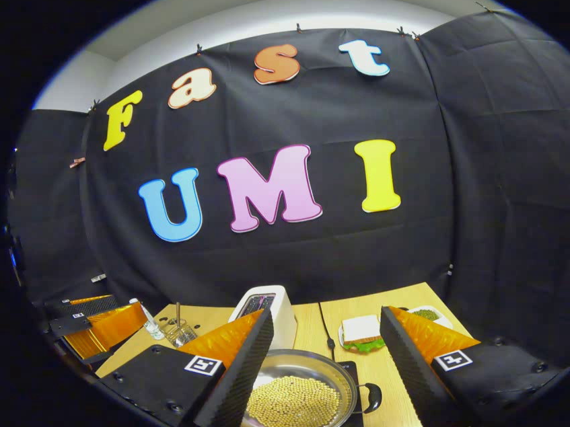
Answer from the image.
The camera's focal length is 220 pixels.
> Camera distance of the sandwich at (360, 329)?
Roughly 0.46 m from the viewpoint.
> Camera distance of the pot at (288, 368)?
Roughly 0.35 m from the viewpoint.
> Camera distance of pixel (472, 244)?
Roughly 0.68 m from the viewpoint.
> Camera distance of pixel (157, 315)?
Roughly 0.81 m from the viewpoint.
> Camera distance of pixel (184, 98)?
Roughly 0.81 m from the viewpoint.
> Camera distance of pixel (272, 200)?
Roughly 0.85 m from the viewpoint.
